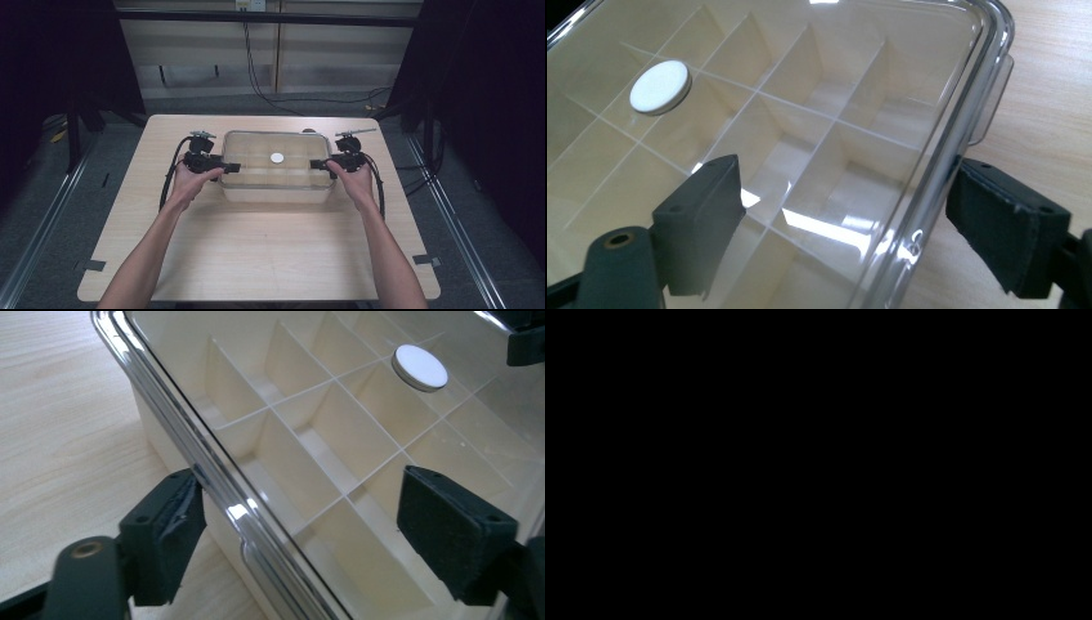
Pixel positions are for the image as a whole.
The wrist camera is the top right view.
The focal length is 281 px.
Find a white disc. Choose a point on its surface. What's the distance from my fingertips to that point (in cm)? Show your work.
Where the fingertips would meet: at (840, 170), depth ≈ 11.2 cm
White disc: at (660, 86), depth ≈ 14.6 cm
Ahead = object depth - fingertip depth = 14.6 - 11.2 = 3.4 cm
Right of the fingertips ≈ -9.2 cm
Down from the fingertips ≈ -4.2 cm
Distance = √(ahead² + right² + down²) = √(3.4² + (-9.2)² + (-4.2)²) = 10.7 cm
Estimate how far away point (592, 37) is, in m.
0.23
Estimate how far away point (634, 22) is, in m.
0.24
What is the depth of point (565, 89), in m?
0.22
